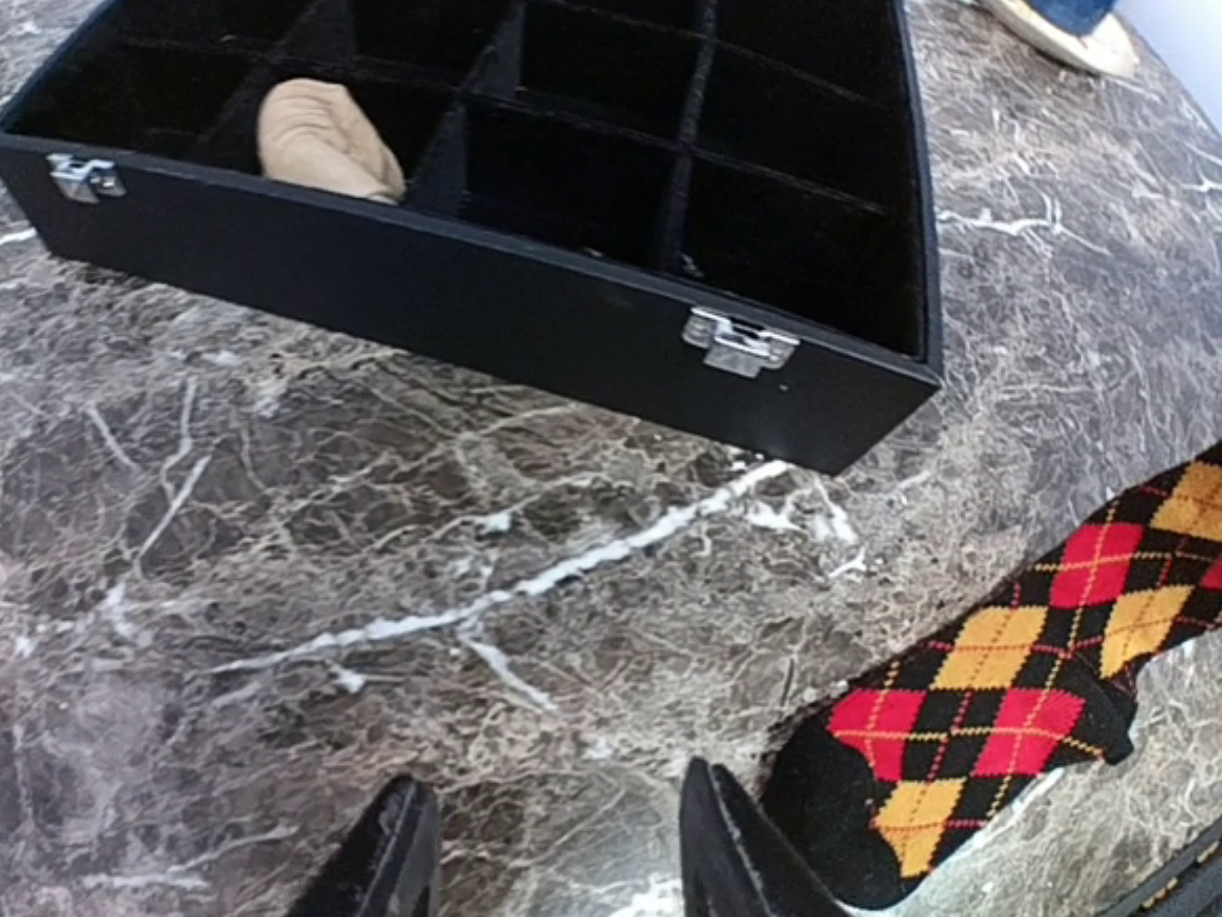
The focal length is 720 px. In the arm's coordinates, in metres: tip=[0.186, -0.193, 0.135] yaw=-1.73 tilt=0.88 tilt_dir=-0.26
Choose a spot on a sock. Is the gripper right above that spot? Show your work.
Sock: at (894, 772)
Where the gripper would land: (508, 769)
Gap right in the picture ≈ 0.126 m
Gap up in the picture ≈ -0.012 m
Picture right, in the arm's axes = (cos(yaw), sin(yaw)) = (cos(-1.73), sin(-1.73)) = (-0.159, -0.987)
Picture up, in the arm's axes = (-sin(yaw), cos(yaw)) = (0.987, -0.159)
Move = gap right · picture right + gap up · picture up = 0.126 · (-0.159, -0.987) + (-0.012) · (0.987, -0.159) = (-0.032, -0.122) m
New position = tip + move = (0.186, -0.193) + (-0.032, -0.122) = (0.154, -0.315) m
Distance to move = √((-0.032)² + (-0.122)²) = 0.126 m
Lined up (within 0.02 m)? 0.126 ≥ 0.02, so no
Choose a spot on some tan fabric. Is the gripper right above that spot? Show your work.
Tan fabric: at (316, 137)
Where the gripper would land: (508, 769)
Gap right in the picture ≈ -0.078 m
Gap up in the picture ≈ 0.215 m
Picture right, in the arm's axes = (cos(yaw), sin(yaw)) = (cos(-1.73), sin(-1.73)) = (-0.159, -0.987)
Picture up, in the arm's axes = (-sin(yaw), cos(yaw)) = (0.987, -0.159)
Move = gap right · picture right + gap up · picture up = -0.078 · (-0.159, -0.987) + 0.215 · (0.987, -0.159) = (0.225, 0.043) m
New position = tip + move = (0.186, -0.193) + (0.225, 0.043) = (0.411, -0.150) m
Distance to move = √(0.225² + 0.043²) = 0.229 m
Lined up (within 0.02 m)? 0.229 ≥ 0.02, so no
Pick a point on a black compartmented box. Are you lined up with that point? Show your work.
Black compartmented box: at (615, 221)
Where the gripper would land: (508, 769)
Gap right in the picture ≈ 0.040 m
Gap up in the picture ≈ 0.201 m
Picture right, in the arm's axes = (cos(yaw), sin(yaw)) = (cos(-1.73), sin(-1.73)) = (-0.159, -0.987)
Picture up, in the arm's axes = (-sin(yaw), cos(yaw)) = (0.987, -0.159)
Move = gap right · picture right + gap up · picture up = 0.040 · (-0.159, -0.987) + 0.201 · (0.987, -0.159) = (0.192, -0.071) m
New position = tip + move = (0.186, -0.193) + (0.192, -0.071) = (0.378, -0.264) m
Distance to move = √(0.192² + (-0.071)²) = 0.205 m
Lined up (within 0.02 m)? 0.205 ≥ 0.02, so no
